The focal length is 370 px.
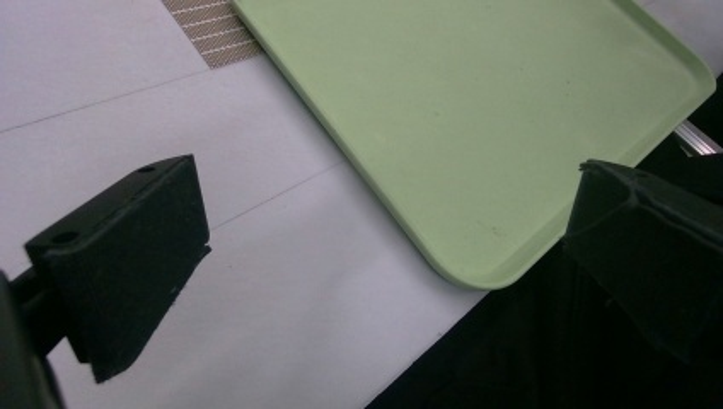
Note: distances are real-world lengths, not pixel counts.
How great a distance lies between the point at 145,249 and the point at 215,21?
22.1 cm

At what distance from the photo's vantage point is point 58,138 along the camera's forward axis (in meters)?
0.179

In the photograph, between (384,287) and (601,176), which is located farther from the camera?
(384,287)

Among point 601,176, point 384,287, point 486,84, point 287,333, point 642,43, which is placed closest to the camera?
point 601,176

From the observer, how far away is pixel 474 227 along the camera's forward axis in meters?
0.216

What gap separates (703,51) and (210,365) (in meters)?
0.541

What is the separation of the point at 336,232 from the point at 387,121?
83 millimetres

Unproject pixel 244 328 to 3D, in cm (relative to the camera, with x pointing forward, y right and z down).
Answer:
(16.3, -5.2, 5.5)

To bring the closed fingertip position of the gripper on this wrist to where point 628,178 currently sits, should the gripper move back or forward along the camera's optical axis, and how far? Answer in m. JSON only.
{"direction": "back", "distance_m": 0.036}

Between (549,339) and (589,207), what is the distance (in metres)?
0.157

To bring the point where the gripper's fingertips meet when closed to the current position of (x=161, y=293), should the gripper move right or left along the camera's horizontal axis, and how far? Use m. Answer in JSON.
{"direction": "left", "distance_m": 0.044}

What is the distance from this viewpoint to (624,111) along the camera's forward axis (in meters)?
0.306

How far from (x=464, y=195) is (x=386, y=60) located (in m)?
0.111

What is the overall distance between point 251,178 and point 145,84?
0.269 feet

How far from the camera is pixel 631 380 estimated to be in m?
0.212

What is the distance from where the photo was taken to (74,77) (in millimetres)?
196

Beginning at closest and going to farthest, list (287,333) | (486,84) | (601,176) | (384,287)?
1. (601,176)
2. (287,333)
3. (384,287)
4. (486,84)

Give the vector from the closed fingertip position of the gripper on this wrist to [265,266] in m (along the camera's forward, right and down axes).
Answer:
(0.070, -0.051, 0.034)

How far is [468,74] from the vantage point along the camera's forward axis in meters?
0.275

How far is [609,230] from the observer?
7.3 centimetres

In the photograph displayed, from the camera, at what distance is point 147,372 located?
14.7cm

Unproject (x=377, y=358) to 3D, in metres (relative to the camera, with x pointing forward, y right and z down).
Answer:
(0.173, 0.007, 0.072)

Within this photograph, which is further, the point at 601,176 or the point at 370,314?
the point at 370,314

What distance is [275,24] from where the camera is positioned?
0.247 metres

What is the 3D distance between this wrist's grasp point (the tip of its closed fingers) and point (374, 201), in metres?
0.103

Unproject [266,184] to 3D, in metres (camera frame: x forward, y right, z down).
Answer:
(0.197, -0.051, -0.011)

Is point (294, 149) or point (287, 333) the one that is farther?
point (294, 149)
